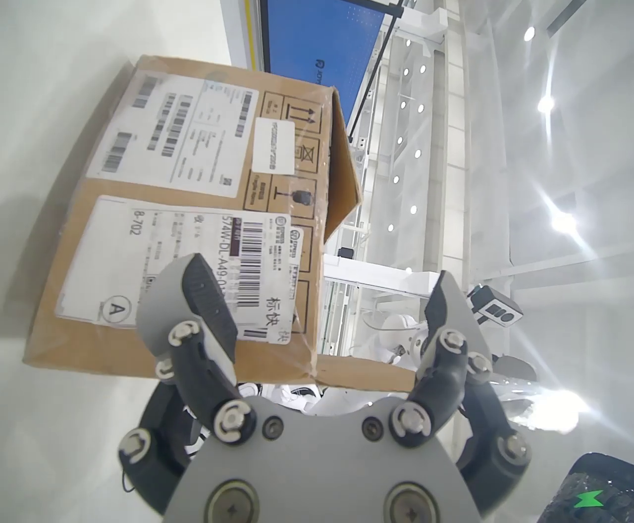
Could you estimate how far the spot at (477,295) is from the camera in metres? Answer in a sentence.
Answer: Measured from the camera, the spot at (477,295) is 0.35 m away.
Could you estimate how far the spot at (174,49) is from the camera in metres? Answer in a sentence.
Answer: Measured from the camera, the spot at (174,49) is 0.23 m away.
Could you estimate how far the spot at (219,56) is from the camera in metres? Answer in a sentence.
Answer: Measured from the camera, the spot at (219,56) is 0.33 m away.
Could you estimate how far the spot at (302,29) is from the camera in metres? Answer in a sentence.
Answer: Measured from the camera, the spot at (302,29) is 1.89 m away.
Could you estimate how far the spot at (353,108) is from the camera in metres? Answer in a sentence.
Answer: Measured from the camera, the spot at (353,108) is 2.62 m away.
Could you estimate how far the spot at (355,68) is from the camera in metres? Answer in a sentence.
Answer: Measured from the camera, the spot at (355,68) is 2.14 m away.
